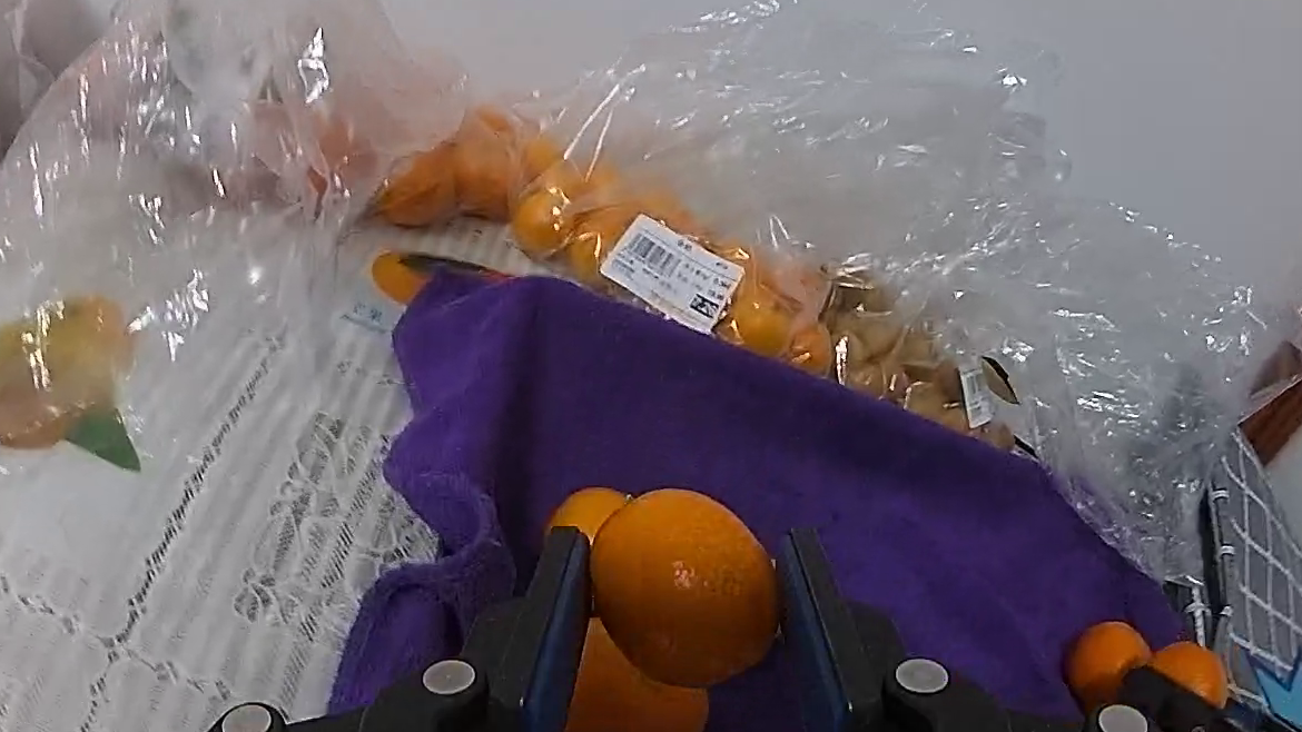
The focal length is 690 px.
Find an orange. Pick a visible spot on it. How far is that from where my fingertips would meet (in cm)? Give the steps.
Where the fingertips would meet: at (681, 550), depth: about 13.1 cm
Orange: at (683, 582), depth: about 10.4 cm
Ahead = object depth - fingertip depth = 10.4 - 13.1 = -2.7 cm
Right of the fingertips: about 0.0 cm
Down from the fingertips: about -0.2 cm
Straight-line distance = sqrt(ahead^2 + right^2 + down^2) = sqrt((-2.7)^2 + 0.0^2 + (-0.2)^2) = 2.7 cm
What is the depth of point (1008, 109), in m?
0.383
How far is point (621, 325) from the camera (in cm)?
24.2
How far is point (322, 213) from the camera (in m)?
0.223
